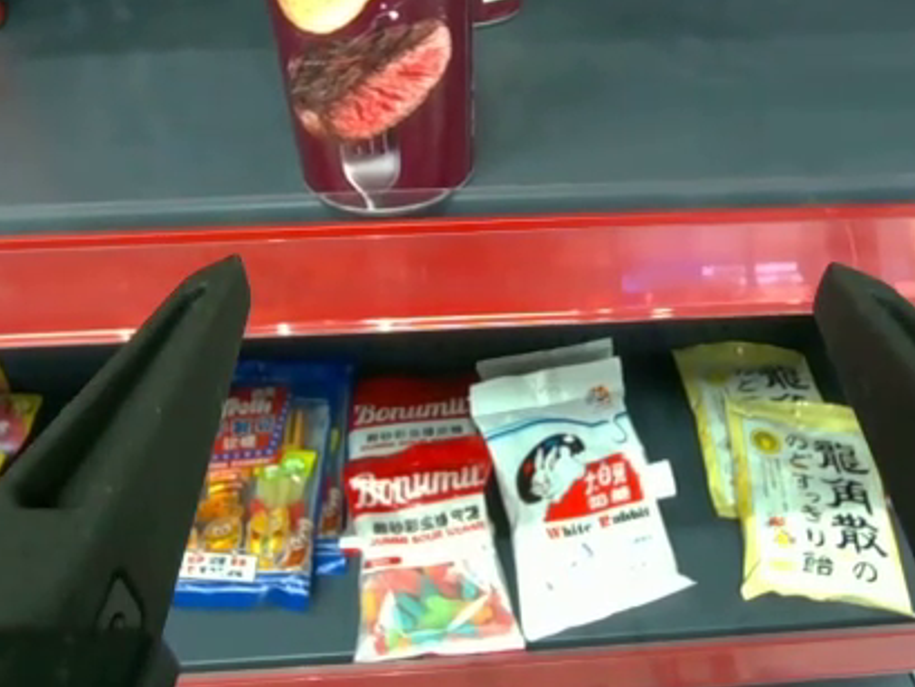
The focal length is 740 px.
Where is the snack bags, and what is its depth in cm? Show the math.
Location: (587, 520)
Edge pixels: (525, 356), (610, 616)
Size in pixels = √((610 - 525)² + (616 - 356)²) = 274 px
Physical size ≈ 24.0 cm
Distance = focal length · physical size / size in pixels = 740 · 24.0 / 274 = 64.8 cm
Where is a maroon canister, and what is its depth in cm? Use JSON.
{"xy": [370, 50], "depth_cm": 22.0}
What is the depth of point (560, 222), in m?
0.262
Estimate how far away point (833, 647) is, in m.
0.572
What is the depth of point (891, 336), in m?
0.110
